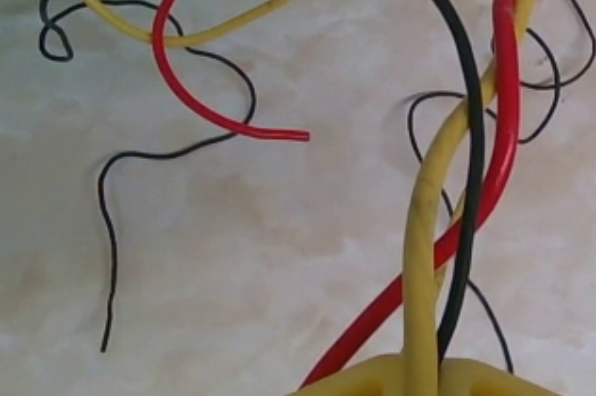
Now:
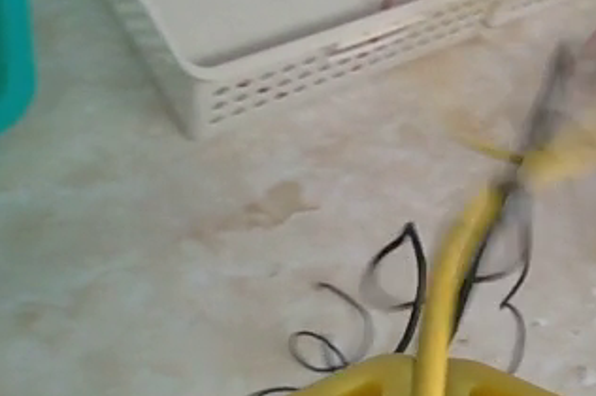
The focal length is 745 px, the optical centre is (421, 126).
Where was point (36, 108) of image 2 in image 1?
out of view
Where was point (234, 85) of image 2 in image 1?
out of view
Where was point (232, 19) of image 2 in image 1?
out of view
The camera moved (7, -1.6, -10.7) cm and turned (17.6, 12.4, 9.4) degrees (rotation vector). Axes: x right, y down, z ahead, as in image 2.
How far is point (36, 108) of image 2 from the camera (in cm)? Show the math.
Same point in image 1: out of view, so can't triangulate
Depth ≈ 44.8 cm
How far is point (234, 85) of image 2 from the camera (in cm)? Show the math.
Same point in image 1: out of view, so can't triangulate
Depth ≈ 42.8 cm
